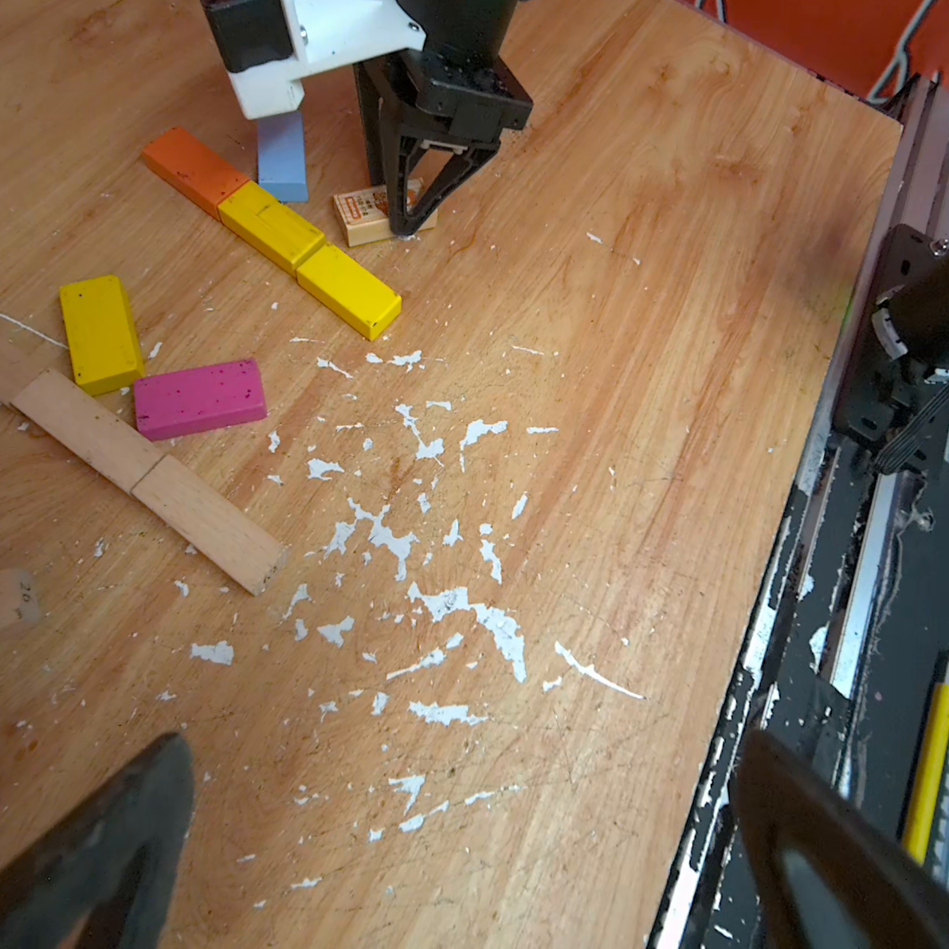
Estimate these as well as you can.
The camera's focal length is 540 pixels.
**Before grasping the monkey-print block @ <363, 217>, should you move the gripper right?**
no

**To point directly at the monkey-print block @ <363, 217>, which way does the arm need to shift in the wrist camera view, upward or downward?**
up

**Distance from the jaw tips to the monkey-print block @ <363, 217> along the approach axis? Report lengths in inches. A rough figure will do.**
12

